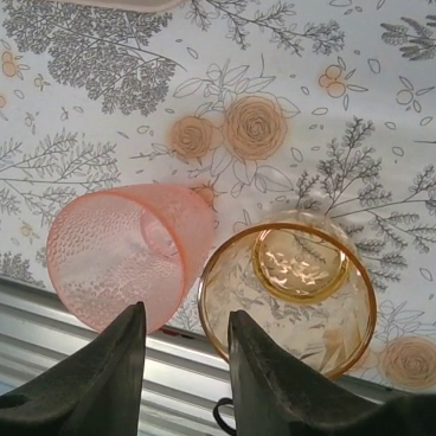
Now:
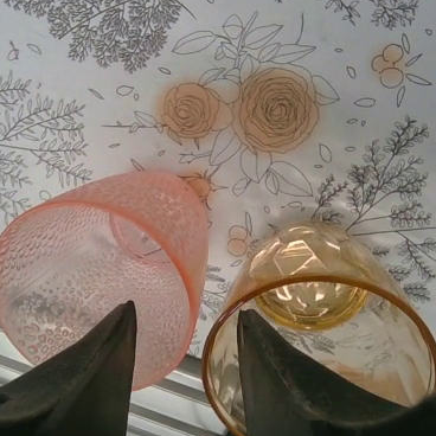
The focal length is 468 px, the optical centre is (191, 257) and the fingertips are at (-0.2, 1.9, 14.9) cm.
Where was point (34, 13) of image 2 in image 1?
[77, 85]
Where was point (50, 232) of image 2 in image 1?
[90, 231]
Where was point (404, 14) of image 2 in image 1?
[336, 43]
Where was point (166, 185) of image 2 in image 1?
[176, 193]
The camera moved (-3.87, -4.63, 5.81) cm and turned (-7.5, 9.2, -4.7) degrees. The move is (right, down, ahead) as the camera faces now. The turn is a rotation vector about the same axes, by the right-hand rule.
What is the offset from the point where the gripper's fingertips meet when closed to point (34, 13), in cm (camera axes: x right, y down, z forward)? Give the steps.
In image 1: (77, 85)
Lens distortion: small
Without the rotation = (77, 85) rotated by (7.5, -9.2, 4.7) degrees = (2, -14)
Disparity in x = 2 - 34 = -32 px
Pixels from centre = 2 - 191 = -189 px
Depth = (focal length * move right - pixels from centre * move ahead) / disparity = (468 * (-3.87) - (-189) * 5.81) / (-32) = (-1811.16 - (-1098.09)) / (-32) = -713.07 / (-32) = 22.3 cm
Right of the camera = (x - centre x) * depth / focal length = (34 - 191) * 22.3 / 468 = -7.5 cm
Down from the camera = (y - centre y) * depth / focal length = (13 - 257) * 22.3 / 468 = -11.6 cm
Offset = (right, down, depth) - fingertips = (-7.5, -11.6, 22.3) - (-0.2, 1.9, 14.9) = (-7.3, -13.5, 7.4) cm
Would the fingertips close on that exact spot? no
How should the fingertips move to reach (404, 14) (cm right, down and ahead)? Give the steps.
In image 1: (336, 43)
Lens distortion: small
Without the rotation = (336, 43) rotated by (7.5, -9.2, 4.7) degrees = (284, -15)
Disparity in x = 284 - 404 = -120 px
Pixels from centre = 284 - 191 = 93 px
Depth = (focal length * move right - pixels from centre * move ahead) / disparity = (468 * (-3.87) - 93 * 5.81) / (-120) = (-1811.16 - 540.33) / (-120) = -2351.49 / (-120) = 19.6 cm
Right of the camera = (x - centre x) * depth / focal length = (404 - 191) * 19.6 / 468 = 8.9 cm
Down from the camera = (y - centre y) * depth / focal length = (14 - 257) * 19.6 / 468 = -10.2 cm
Offset = (right, down, depth) - fingertips = (8.9, -10.2, 19.6) - (-0.2, 1.9, 14.9) = (9.1, -12.1, 4.7) cm
Would the fingertips close on that exact spot? no
